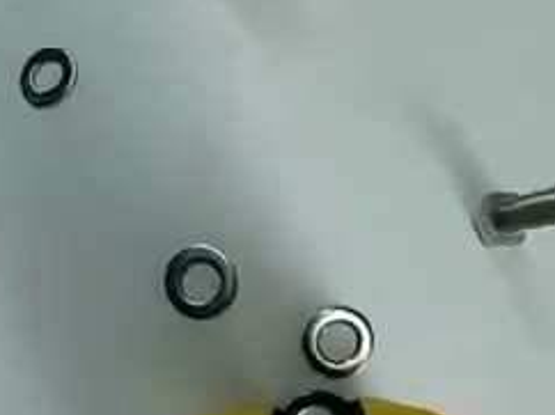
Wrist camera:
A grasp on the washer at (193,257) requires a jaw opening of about 0.7 in.
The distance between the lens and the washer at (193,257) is 5.0 in.
